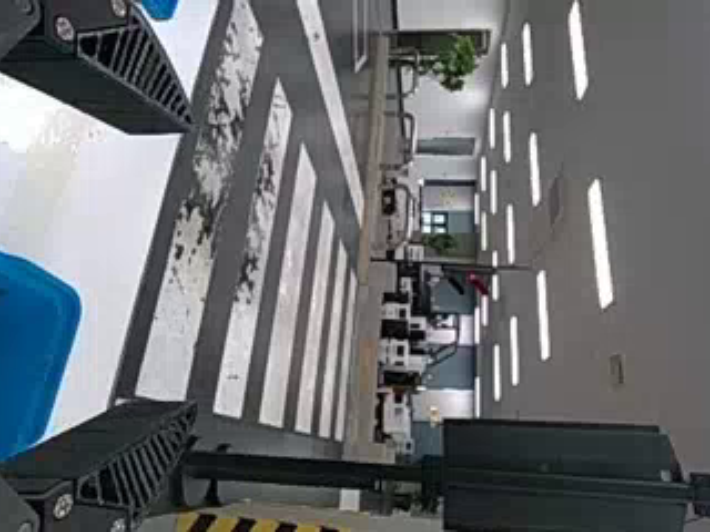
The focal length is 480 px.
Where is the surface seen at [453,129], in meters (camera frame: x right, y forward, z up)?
(2.307, 11.121, 3.184)

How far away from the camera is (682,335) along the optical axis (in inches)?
119.01

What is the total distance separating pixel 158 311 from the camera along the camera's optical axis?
6.613 ft

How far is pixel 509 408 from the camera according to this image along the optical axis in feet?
29.745

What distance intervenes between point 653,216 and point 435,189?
8.531m

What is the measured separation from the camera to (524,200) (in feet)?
28.511

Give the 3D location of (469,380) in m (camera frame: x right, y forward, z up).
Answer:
(2.936, 12.258, -2.928)

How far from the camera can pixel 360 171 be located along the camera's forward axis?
23.866 feet

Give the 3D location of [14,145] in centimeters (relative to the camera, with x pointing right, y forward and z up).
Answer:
(-30.2, 43.4, 10.8)

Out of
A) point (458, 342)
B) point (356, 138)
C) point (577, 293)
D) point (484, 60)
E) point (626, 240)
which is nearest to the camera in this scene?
point (626, 240)

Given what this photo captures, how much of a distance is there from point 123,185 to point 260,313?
8.758 ft

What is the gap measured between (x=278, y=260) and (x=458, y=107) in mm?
8634

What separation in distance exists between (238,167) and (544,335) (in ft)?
17.368

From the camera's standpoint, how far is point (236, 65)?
267.9 cm

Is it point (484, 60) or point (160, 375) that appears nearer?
point (160, 375)

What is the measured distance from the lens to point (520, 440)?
1.521m

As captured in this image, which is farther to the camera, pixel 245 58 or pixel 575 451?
pixel 245 58

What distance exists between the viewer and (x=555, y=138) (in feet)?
21.220

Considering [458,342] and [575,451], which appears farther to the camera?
[458,342]

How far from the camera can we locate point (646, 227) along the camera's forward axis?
3.605 m

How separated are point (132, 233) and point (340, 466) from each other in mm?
1137

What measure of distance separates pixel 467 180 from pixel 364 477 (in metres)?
10.969

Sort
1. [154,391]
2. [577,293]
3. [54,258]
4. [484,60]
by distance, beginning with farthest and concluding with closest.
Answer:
[484,60] → [577,293] → [154,391] → [54,258]
